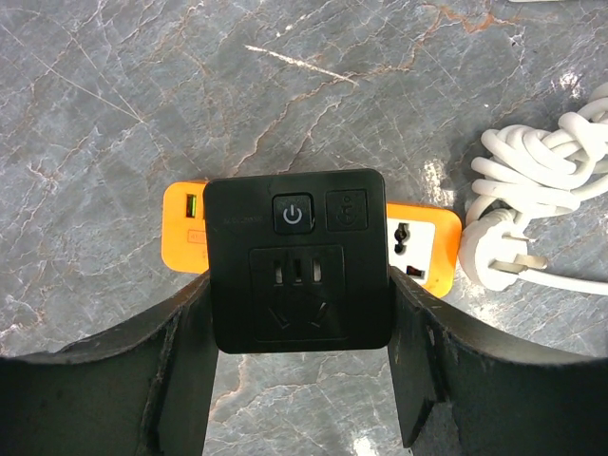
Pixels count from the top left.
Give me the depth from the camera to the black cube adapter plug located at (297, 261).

4.8 inches

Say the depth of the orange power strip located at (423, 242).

7.7 inches

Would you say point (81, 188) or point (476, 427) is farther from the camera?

point (81, 188)

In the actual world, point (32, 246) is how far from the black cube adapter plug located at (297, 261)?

8.1 inches

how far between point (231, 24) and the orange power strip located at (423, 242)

6.4 inches

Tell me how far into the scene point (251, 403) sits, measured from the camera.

9.7 inches

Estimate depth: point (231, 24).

8.3 inches

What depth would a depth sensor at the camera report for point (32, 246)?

9.2 inches

